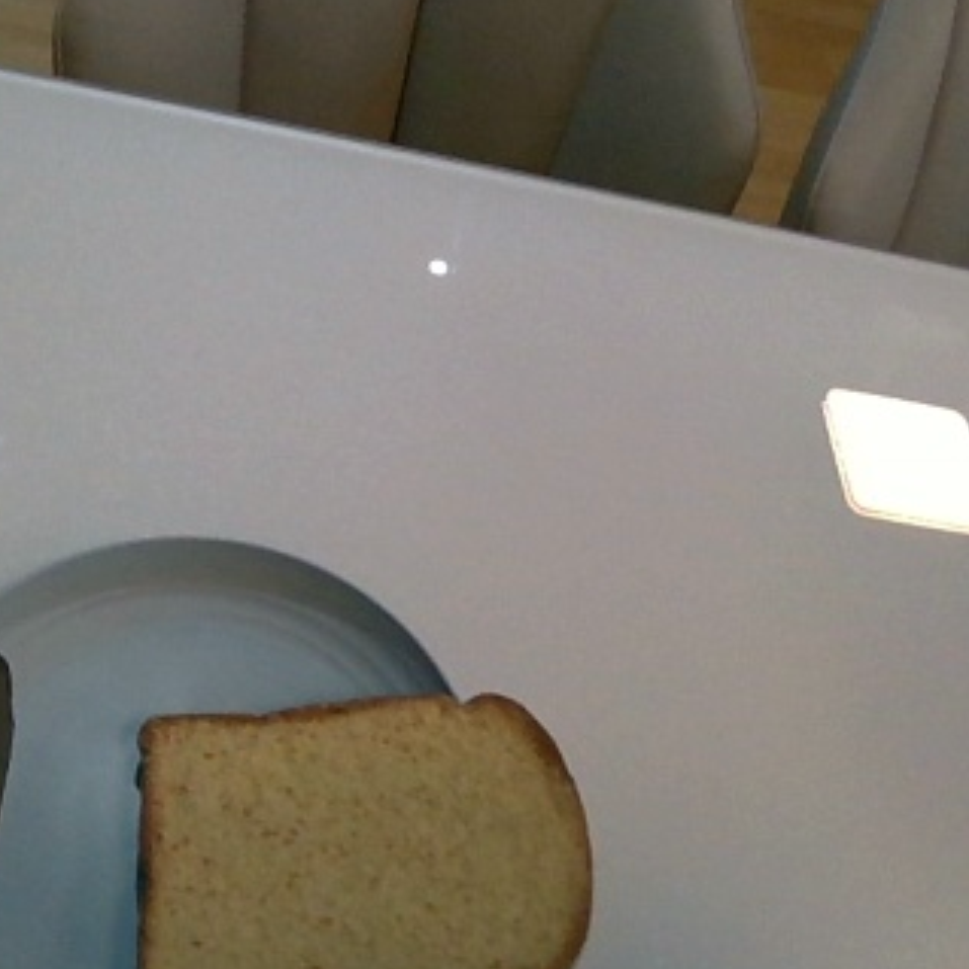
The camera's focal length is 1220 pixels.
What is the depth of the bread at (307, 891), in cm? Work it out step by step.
Actual size: about 14.1 cm
Opposite edges: (142, 906), (590, 868)
Size in the image = sqrt((590 - 142)^2 + (906 - 868)^2) = 450 px
Distance = focal length * actual size / size in the image = 1220 * 14.1 / 450 = 38.2 cm
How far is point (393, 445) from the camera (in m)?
0.576
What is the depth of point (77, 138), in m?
0.715
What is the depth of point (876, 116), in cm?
81.3
